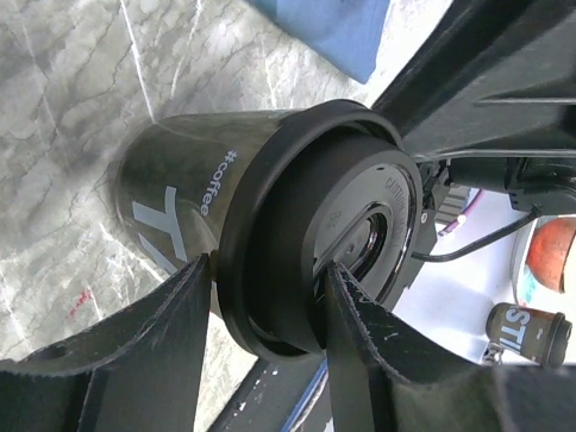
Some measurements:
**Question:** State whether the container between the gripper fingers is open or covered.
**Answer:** It is covered, with a black lid on it.

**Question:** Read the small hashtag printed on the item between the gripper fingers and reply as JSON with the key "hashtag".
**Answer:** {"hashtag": "#coffee"}

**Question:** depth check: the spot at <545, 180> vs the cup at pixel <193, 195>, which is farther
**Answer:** spot at <545, 180>

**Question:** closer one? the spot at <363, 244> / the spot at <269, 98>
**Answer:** spot at <363, 244>

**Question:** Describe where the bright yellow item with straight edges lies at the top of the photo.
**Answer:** The straight-edged item at the top of the photo is blue, not yellow, and it lies on the grey veined surface.

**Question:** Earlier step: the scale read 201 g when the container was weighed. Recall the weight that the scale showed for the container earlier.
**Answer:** The scale showed 201 g.

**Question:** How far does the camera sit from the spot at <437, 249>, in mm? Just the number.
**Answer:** 490

